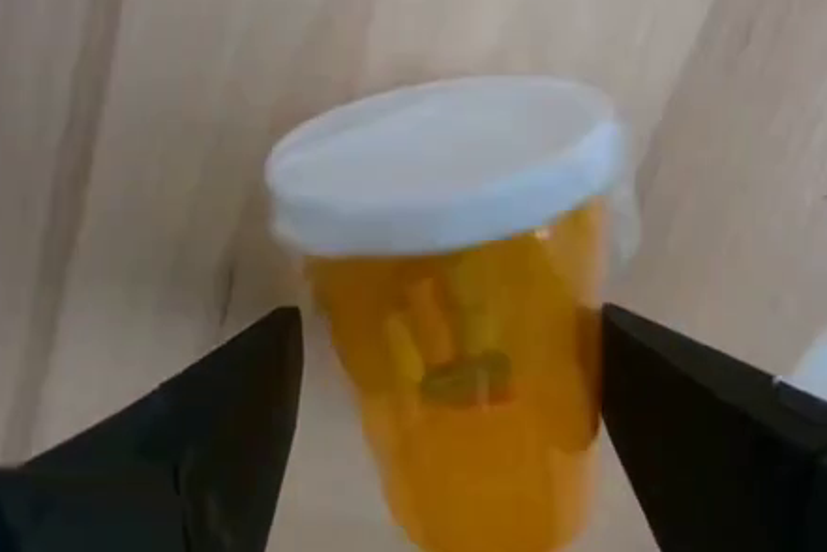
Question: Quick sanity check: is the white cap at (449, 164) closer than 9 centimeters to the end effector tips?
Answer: yes

